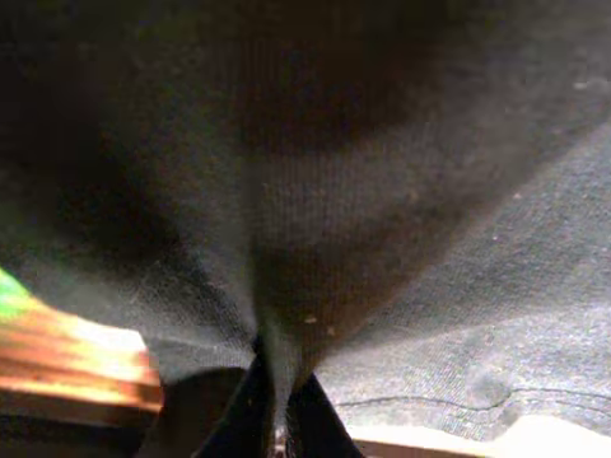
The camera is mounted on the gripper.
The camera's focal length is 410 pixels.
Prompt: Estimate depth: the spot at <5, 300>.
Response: It's about 8.1 centimetres away.

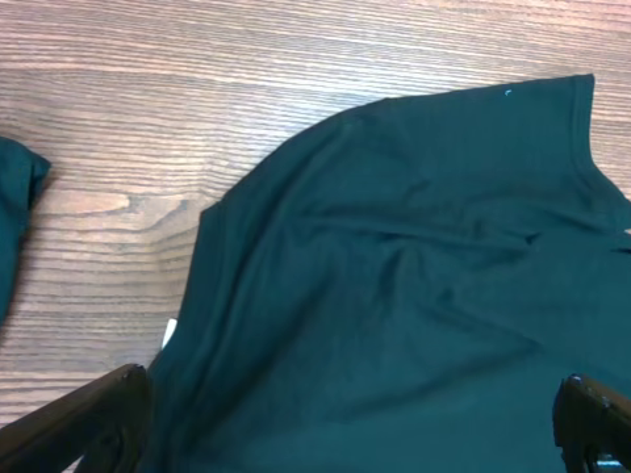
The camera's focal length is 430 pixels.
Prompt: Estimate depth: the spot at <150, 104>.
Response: It's about 31.8 centimetres away.

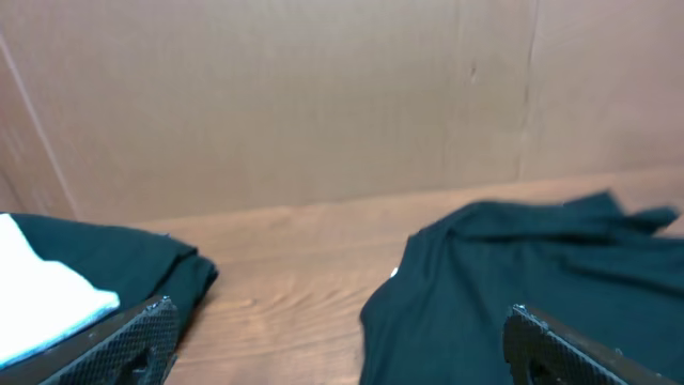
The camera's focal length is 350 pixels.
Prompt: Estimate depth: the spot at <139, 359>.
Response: It's about 8.1 centimetres away.

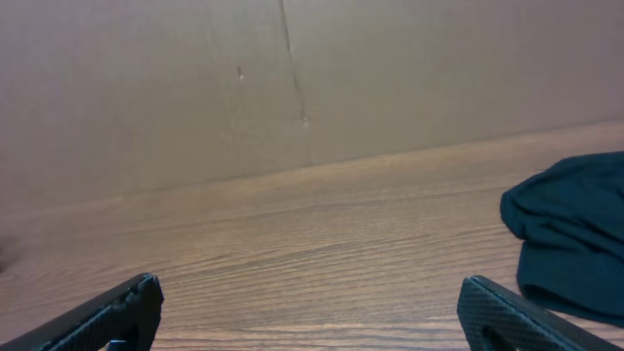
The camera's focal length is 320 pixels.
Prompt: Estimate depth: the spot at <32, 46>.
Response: It's about 59.9 centimetres away.

